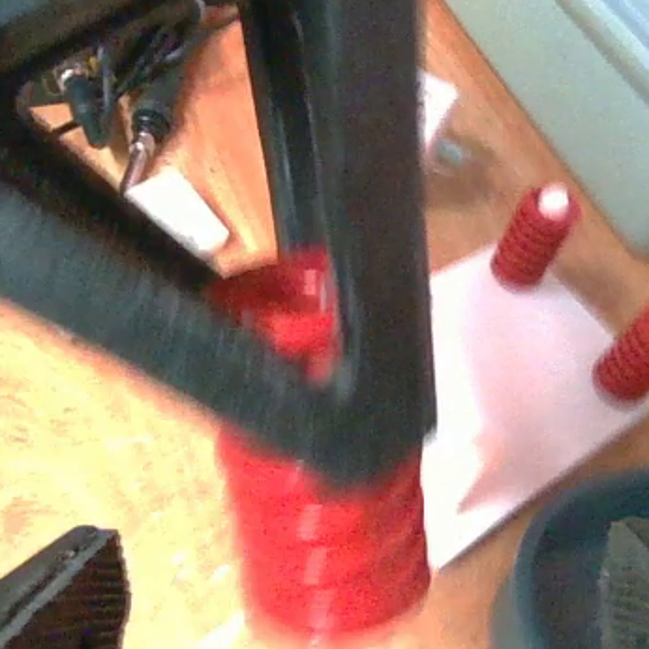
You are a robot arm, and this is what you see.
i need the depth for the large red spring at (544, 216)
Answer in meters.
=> Roughly 0.355 m.
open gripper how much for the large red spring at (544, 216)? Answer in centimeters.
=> roughly 2.8 cm
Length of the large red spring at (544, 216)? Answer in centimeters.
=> Probably 6.1 cm.
